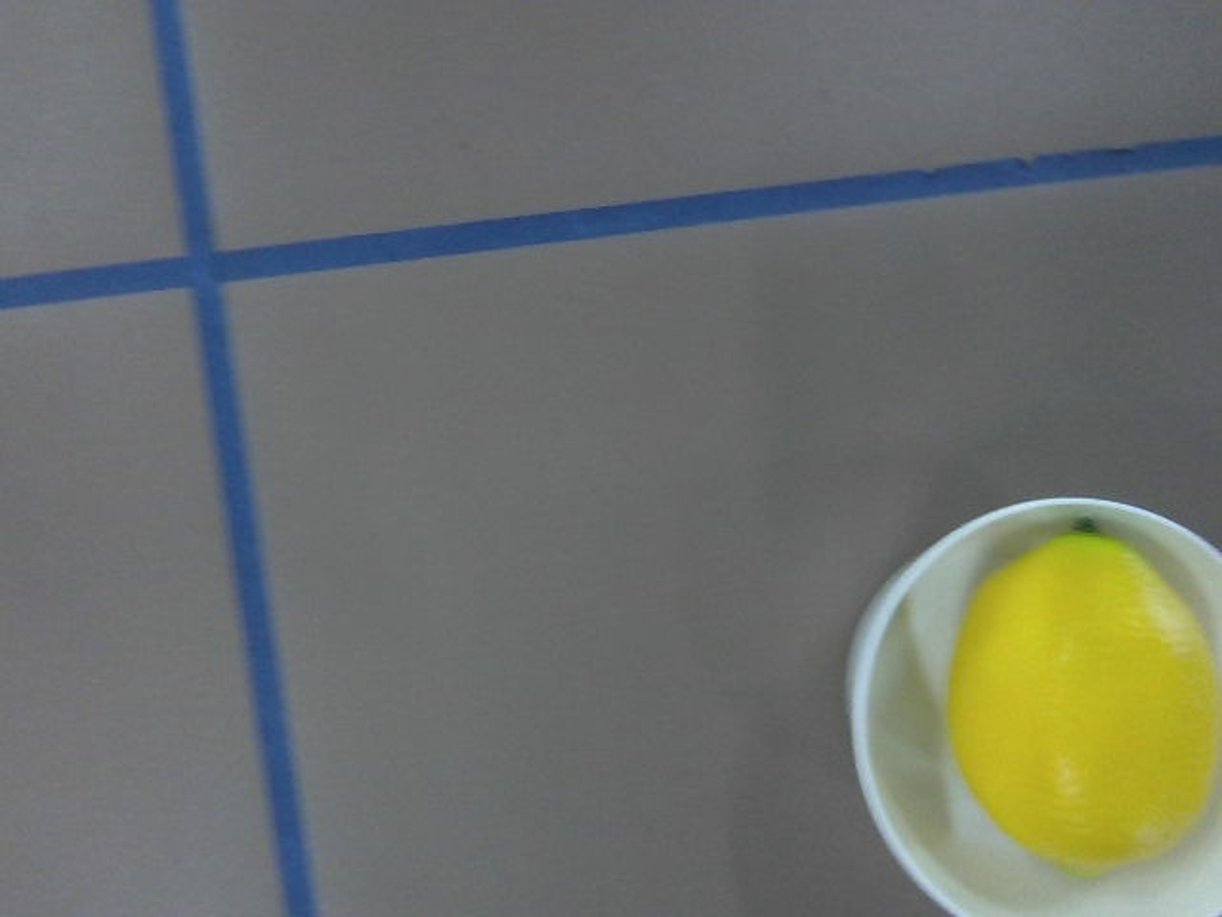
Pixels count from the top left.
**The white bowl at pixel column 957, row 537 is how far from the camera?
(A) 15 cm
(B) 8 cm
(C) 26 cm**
(C) 26 cm

